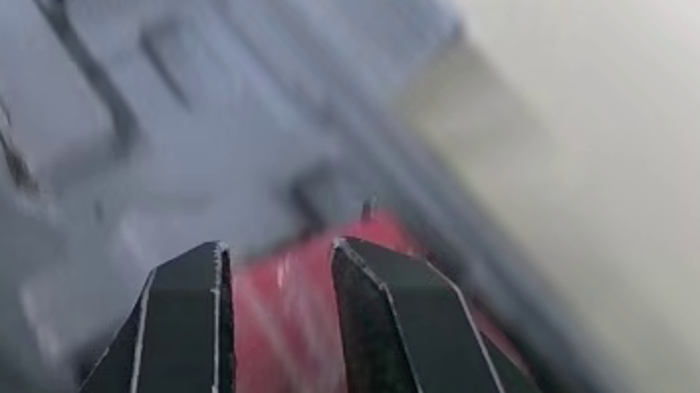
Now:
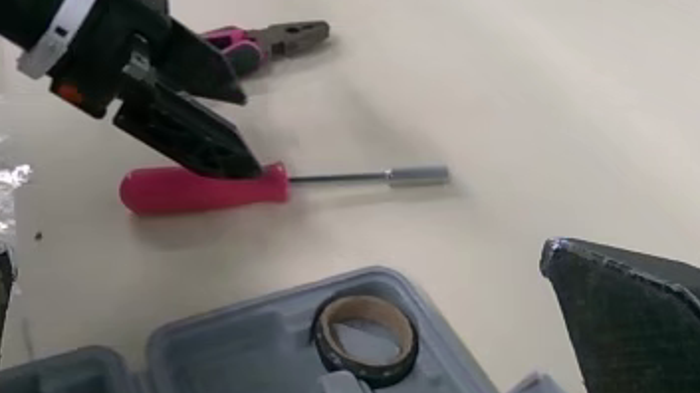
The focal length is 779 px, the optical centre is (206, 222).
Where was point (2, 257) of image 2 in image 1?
on the gripper
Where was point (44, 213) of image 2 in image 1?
out of view
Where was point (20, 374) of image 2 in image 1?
out of view
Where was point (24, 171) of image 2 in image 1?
out of view
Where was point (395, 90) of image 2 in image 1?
out of view
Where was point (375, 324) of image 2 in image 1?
out of view
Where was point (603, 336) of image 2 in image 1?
on the gripper
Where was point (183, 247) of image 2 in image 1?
out of view
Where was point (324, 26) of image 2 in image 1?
out of view
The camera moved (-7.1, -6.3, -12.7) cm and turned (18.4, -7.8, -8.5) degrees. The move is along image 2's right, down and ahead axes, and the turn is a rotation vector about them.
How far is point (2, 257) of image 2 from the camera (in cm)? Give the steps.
Same point in image 1: it moves with the camera, so can't triangulate
Estimated depth ≈ 9.9 cm
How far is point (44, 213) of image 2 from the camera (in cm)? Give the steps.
Same point in image 1: out of view, so can't triangulate
Estimated depth ≈ 40.3 cm
